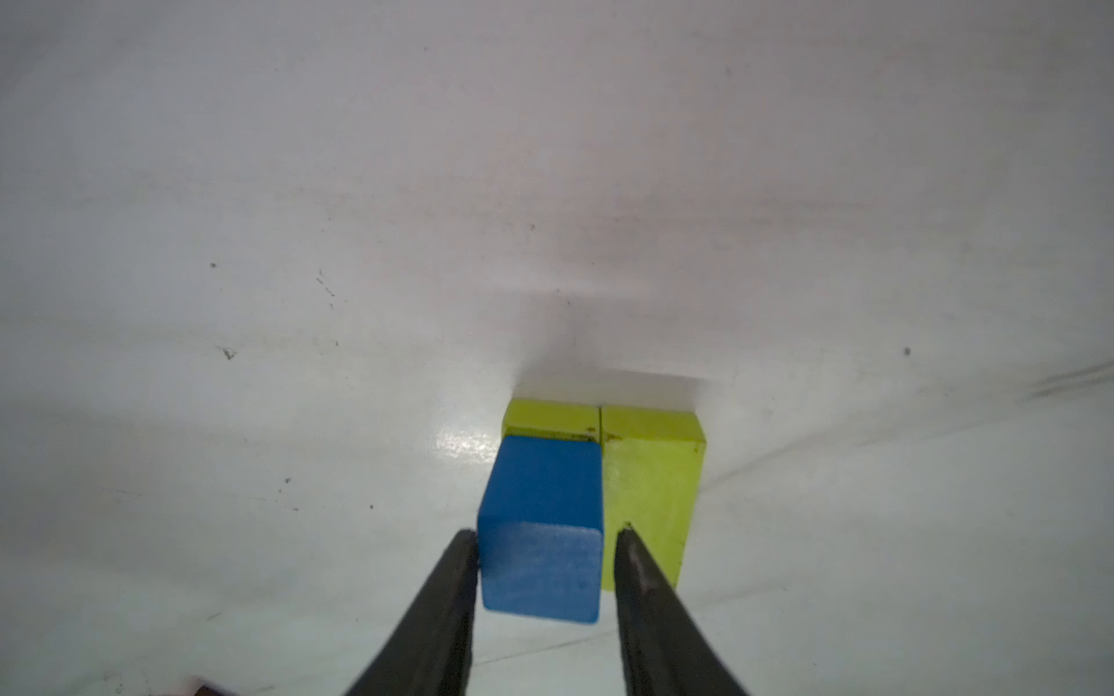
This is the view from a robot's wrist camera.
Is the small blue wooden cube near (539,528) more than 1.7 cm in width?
yes
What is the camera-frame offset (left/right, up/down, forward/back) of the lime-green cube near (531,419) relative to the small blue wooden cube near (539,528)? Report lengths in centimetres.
left: 0.3 cm, up: 1.6 cm, forward: 3.2 cm
